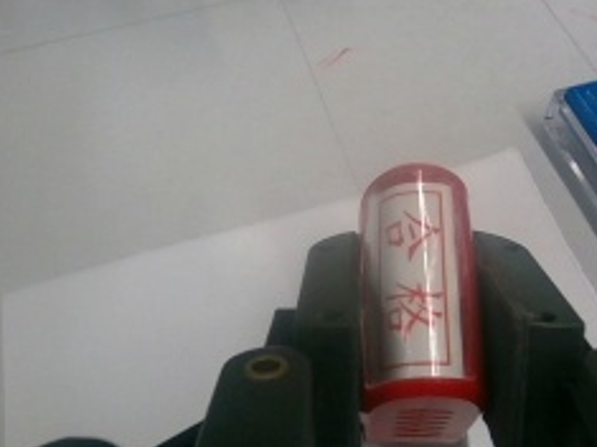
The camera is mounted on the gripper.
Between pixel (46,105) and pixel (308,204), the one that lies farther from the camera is pixel (46,105).
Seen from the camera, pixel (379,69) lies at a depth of 7.4 inches.
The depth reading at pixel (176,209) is 6.6 inches.
